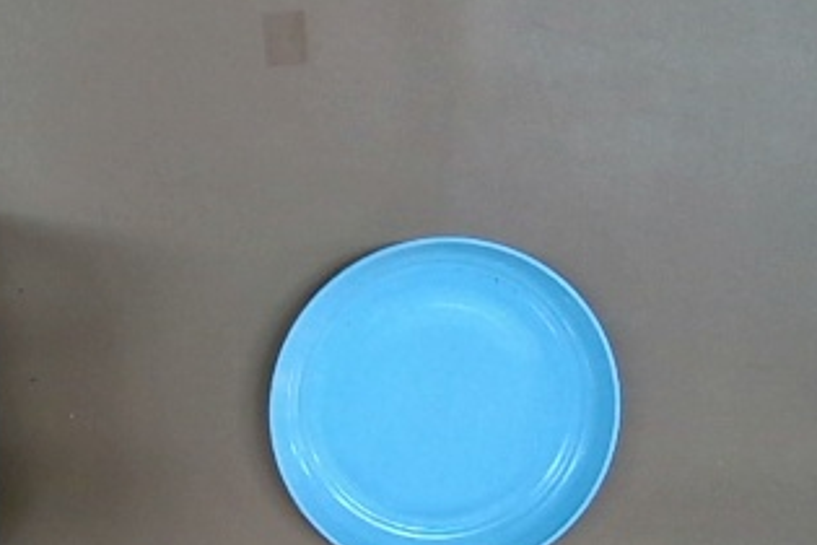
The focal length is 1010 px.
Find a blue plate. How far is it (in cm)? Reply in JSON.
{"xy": [444, 403], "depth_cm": 58.3}
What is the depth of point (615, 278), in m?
0.58
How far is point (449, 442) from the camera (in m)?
0.58
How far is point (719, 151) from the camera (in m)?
0.57
